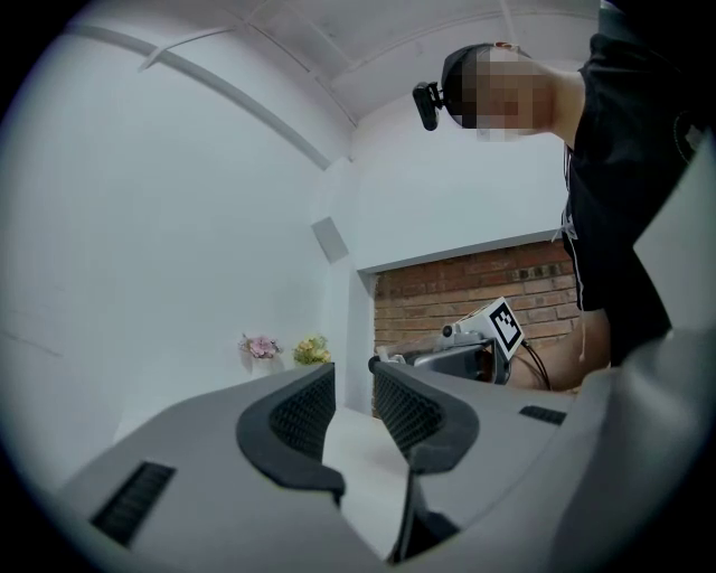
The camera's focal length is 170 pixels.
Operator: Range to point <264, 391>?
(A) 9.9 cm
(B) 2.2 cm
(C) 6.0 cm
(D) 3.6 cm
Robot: (C) 6.0 cm
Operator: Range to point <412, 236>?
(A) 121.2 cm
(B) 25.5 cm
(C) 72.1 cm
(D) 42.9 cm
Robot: (C) 72.1 cm
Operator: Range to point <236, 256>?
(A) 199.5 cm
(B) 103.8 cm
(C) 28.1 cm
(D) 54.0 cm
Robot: (D) 54.0 cm
